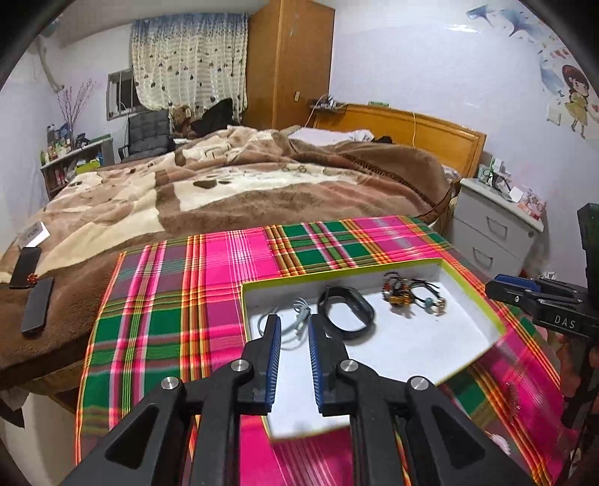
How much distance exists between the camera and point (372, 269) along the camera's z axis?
0.264m

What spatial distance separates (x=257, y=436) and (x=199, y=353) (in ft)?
0.310

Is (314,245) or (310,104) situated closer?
(314,245)

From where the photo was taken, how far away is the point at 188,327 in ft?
0.694

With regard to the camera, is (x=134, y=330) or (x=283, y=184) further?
(x=283, y=184)

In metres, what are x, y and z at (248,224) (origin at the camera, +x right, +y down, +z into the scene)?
(-0.113, -0.086, 0.525)

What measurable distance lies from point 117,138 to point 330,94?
2164 mm

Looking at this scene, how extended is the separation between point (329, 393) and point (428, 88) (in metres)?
1.679

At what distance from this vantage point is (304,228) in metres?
0.393

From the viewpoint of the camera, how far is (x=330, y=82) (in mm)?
1647

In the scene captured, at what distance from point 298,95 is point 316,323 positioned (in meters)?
2.119

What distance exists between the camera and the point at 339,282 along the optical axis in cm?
25.6

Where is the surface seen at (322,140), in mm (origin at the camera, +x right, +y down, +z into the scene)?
(175, -810, 1387)

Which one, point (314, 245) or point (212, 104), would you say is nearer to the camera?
point (314, 245)

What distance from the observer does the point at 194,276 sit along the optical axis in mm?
275

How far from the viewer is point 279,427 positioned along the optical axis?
14.2cm

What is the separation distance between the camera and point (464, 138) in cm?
87.5

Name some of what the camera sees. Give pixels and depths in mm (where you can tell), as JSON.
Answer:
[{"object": "black rubber wristband", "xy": [346, 312], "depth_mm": 243}, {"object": "round rose-gold charm", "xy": [441, 305], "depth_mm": 239}, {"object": "pale grey coiled cord", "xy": [296, 314]}]
